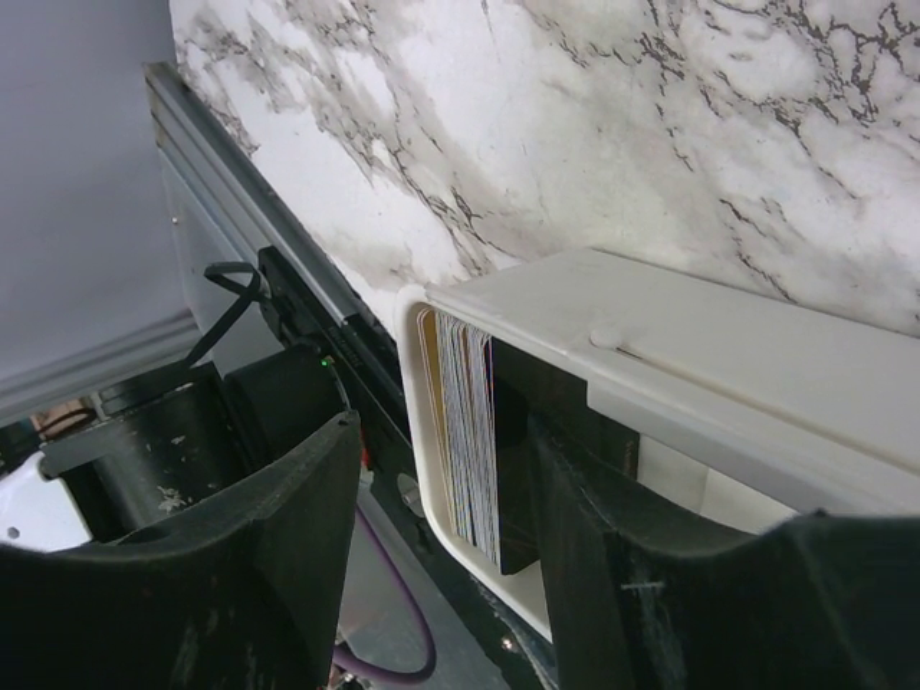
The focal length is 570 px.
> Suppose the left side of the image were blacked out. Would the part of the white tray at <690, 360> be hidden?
no
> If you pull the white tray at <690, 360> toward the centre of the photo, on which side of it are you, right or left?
left
